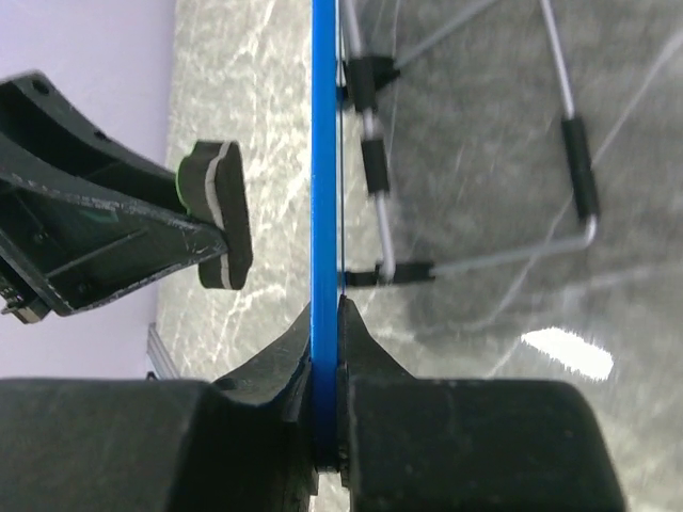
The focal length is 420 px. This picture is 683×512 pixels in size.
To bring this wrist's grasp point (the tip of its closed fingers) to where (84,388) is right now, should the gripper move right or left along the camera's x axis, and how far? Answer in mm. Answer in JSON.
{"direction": "left", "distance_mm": 16}

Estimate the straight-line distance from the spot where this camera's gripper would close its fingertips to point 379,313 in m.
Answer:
0.187

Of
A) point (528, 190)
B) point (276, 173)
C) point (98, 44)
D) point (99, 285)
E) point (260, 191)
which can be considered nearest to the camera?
point (99, 285)

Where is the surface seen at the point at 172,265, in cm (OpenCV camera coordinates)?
(-8.4, 0.5, 19.9)

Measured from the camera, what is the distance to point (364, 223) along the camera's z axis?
34.1cm

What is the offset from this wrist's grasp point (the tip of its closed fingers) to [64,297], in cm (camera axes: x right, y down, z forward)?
(-12.6, 0.1, 4.1)

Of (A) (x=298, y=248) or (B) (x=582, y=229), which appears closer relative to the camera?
(B) (x=582, y=229)

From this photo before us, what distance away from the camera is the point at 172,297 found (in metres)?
0.775

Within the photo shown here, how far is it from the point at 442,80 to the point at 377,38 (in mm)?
79

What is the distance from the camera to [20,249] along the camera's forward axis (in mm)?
177

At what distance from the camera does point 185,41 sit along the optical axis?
659 mm

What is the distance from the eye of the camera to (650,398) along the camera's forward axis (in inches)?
7.52

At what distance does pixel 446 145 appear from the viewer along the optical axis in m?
0.275

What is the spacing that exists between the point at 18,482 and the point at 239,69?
21.58 inches

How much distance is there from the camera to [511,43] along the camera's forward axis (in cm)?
23.6

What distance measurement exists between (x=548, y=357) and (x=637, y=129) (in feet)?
0.401

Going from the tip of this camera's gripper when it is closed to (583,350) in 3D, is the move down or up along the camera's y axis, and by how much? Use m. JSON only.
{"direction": "down", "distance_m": 0.031}

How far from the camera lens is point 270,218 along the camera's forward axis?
46.4 centimetres

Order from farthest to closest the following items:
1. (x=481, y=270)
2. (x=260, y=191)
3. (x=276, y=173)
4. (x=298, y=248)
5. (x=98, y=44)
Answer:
1. (x=98, y=44)
2. (x=260, y=191)
3. (x=276, y=173)
4. (x=298, y=248)
5. (x=481, y=270)

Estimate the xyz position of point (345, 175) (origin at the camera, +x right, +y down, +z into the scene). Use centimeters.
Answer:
(-0.4, -6.7, 35.7)

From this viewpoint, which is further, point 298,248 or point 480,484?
point 298,248

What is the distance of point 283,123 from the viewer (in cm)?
43.4

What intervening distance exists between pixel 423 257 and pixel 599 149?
0.418 ft

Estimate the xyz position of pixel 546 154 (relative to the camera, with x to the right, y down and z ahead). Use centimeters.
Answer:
(10.6, -5.4, 22.4)

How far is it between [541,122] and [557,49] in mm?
37

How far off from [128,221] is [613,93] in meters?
0.233

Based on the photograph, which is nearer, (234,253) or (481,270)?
(234,253)
